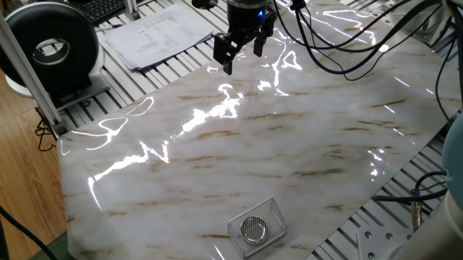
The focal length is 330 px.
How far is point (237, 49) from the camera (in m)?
0.675
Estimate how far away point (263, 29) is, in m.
0.734
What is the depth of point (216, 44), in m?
0.657
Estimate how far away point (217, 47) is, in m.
0.659
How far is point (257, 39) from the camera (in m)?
0.737
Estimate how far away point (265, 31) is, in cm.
73.2
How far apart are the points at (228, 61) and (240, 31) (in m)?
0.065
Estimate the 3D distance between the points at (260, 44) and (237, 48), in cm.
8.5
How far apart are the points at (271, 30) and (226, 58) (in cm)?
12.5
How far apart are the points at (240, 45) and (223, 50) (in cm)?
4.2
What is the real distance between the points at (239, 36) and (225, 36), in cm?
3.7
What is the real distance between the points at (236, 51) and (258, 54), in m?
0.096
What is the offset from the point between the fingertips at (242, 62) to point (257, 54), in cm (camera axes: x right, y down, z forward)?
3.5, -2.1, 1.5
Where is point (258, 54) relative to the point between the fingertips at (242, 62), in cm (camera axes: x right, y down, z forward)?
3.7, -2.1, 1.3
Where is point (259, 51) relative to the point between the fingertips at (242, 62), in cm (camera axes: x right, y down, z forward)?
3.8, -2.5, 0.5
